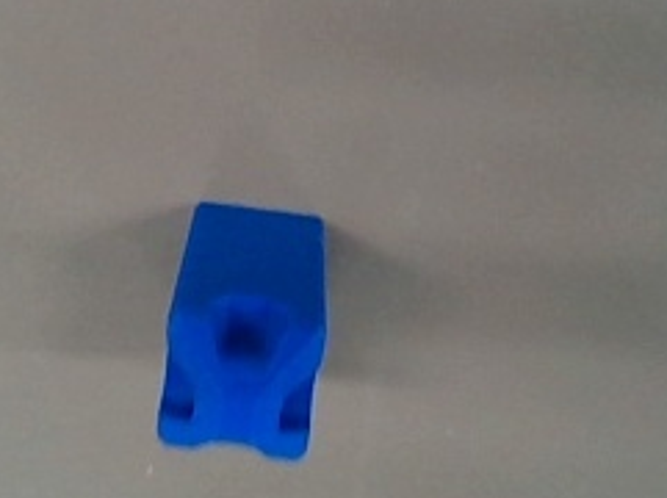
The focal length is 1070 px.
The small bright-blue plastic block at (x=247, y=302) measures 4.4 centimetres across.
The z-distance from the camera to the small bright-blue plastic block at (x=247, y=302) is 31.7 centimetres.
